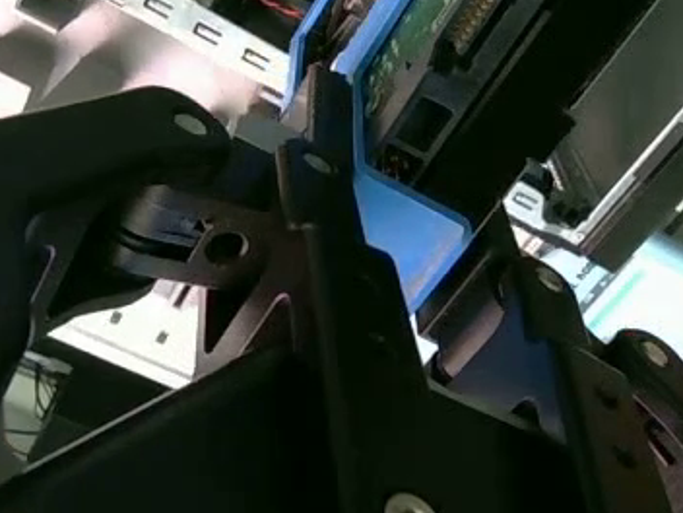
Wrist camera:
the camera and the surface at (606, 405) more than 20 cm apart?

no

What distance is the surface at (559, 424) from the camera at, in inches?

The depth is 3.8 in.

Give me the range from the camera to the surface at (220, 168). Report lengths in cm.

It's roughly 11.2 cm from the lens.

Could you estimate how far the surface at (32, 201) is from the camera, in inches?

It's about 3.3 in away.

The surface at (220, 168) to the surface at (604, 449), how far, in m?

Straight line: 0.063 m.

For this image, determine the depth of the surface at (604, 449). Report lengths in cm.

About 9.0 cm.

